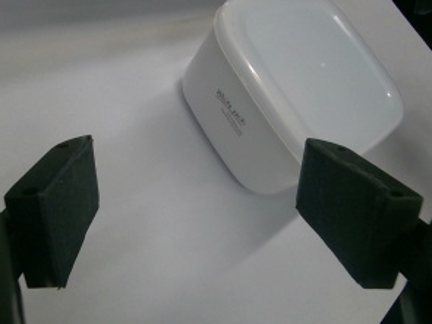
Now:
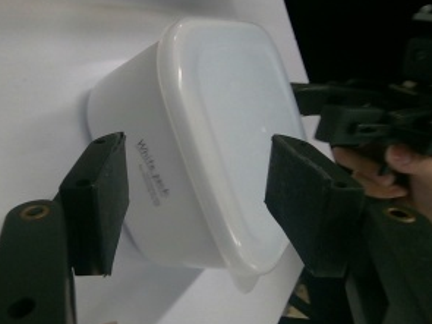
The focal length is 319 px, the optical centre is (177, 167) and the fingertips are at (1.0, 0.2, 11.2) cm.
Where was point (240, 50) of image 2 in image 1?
[289, 13]
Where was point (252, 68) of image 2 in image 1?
[305, 24]
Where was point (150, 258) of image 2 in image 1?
[251, 188]
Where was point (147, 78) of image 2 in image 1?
[214, 49]
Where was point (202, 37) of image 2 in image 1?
[249, 8]
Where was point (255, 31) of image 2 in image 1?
out of view
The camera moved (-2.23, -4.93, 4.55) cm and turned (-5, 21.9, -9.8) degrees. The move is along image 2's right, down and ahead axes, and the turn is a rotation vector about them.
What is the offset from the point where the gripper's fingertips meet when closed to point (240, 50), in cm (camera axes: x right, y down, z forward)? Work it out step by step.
Match in image 1: (289, 13)
Lens distortion: small
With the camera's turn undone = (289, 13) rotated by (5, -21.9, 9.8) degrees = (191, 1)
Disparity in x = 191 - 240 = -49 px
Pixels from centre = 191 - 177 = 14 px
Depth = (focal length * move right - pixels from centre * move ahead) / disparity = (319 * (-2.23) - 14 * 4.55) / (-49) = (-711.37 - 63.7) / (-49) = -775.07 / (-49) = 15.8 cm
Right of the camera = (x - centre x) * depth / focal length = (240 - 177) * 15.8 / 319 = 3.1 cm
Down from the camera = (y - centre y) * depth / focal length = (50 - 167) * 15.8 / 319 = -5.8 cm
Offset = (right, down, depth) - fingertips = (3.1, -5.8, 15.8) - (1.0, 0.2, 11.2) = (2.1, -6.0, 4.6) cm
Would the fingertips close on that exact spot? no
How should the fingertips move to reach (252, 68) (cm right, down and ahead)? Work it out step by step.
Match in image 1: (305, 24)
Lens distortion: small
With the camera's turn undone = (305, 24) rotated by (5, -21.9, 9.8) degrees = (203, 16)
Disparity in y = 16 - 68 = -52 px
Pixels from centre = 16 - 167 = -151 px
Depth = (focal length * move down - pixels from centre * move ahead) / disparity = (319 * (-4.93) - (-151) * 4.55) / (-52) = (-1572.67 - (-687.05)) / (-52) = -885.62 / (-52) = 17.0 cm
Right of the camera = (x - centre x) * depth / focal length = (252 - 177) * 17.0 / 319 = 4.0 cm
Down from the camera = (y - centre y) * depth / focal length = (68 - 167) * 17.0 / 319 = -5.3 cm
Offset = (right, down, depth) - fingertips = (4.0, -5.3, 17.0) - (1.0, 0.2, 11.2) = (3.0, -5.5, 5.8) cm
Would the fingertips close on that exact spot? no
